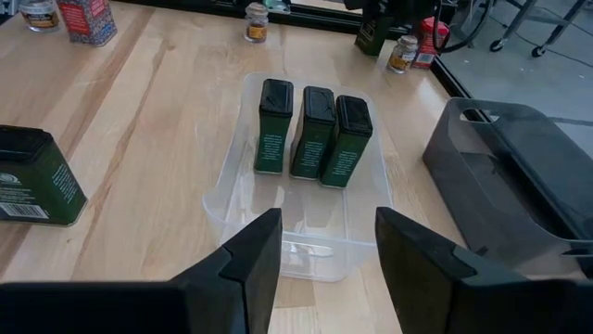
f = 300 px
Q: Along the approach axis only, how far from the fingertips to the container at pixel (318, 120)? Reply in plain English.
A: The approach depth from the fingertips to the container at pixel (318, 120) is about 18.0 cm.
